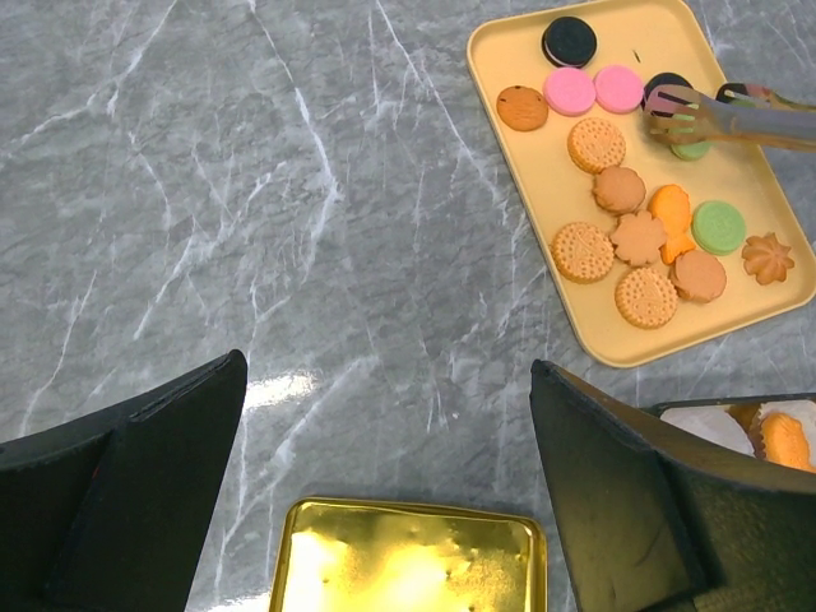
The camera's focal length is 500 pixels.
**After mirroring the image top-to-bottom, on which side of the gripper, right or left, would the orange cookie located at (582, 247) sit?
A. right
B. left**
A

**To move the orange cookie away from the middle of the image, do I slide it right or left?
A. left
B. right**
B

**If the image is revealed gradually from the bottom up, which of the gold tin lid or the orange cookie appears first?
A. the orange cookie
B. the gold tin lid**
B

